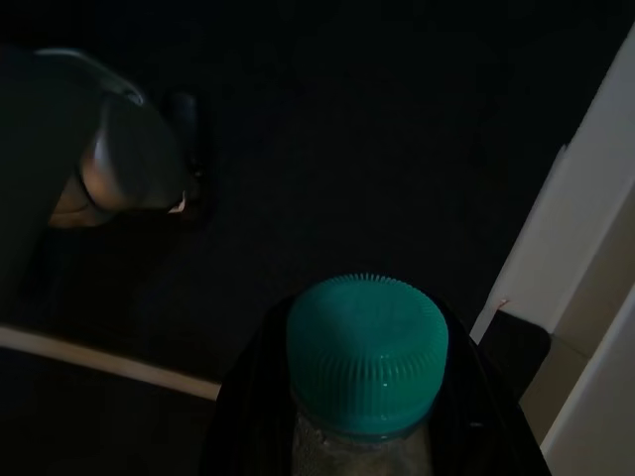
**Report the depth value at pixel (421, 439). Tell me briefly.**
Close to 0.070 m.

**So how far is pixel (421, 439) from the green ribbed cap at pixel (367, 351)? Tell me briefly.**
Approximately 0.020 m.

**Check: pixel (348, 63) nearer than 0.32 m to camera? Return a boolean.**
false

